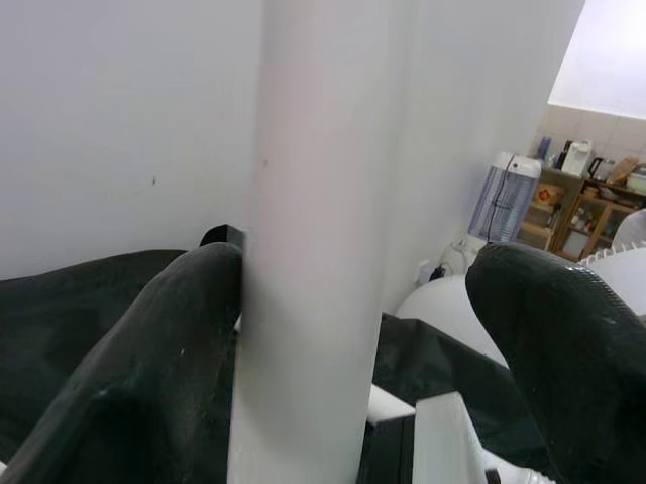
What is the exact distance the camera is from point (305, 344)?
84 mm

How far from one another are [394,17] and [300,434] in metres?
0.087

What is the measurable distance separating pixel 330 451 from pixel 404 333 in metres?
0.505

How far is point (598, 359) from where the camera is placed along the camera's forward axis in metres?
0.062

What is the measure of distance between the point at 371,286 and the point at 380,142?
0.096 feet

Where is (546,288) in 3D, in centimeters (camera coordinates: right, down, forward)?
(4.0, 0.9, 7.4)

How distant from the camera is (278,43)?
0.077 meters

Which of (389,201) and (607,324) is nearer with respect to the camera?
(607,324)

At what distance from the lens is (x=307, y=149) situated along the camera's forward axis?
78mm

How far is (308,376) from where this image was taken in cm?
8.5

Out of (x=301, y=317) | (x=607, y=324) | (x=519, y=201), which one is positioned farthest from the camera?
(x=519, y=201)

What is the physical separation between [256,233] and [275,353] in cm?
2.6

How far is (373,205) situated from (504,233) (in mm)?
1506

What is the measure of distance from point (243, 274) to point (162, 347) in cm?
3.3

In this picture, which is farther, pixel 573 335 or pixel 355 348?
pixel 355 348

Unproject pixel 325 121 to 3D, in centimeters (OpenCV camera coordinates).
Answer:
(0.0, -2.2, 7.7)

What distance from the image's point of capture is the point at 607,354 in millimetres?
60

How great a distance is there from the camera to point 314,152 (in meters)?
0.078

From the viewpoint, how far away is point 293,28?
7.5cm

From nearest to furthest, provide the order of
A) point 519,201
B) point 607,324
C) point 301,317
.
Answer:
point 607,324, point 301,317, point 519,201

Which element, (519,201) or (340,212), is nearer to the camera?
(340,212)

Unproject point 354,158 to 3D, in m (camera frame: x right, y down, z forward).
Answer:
(0.005, -0.015, 0.078)

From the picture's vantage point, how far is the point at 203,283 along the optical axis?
8.0 cm
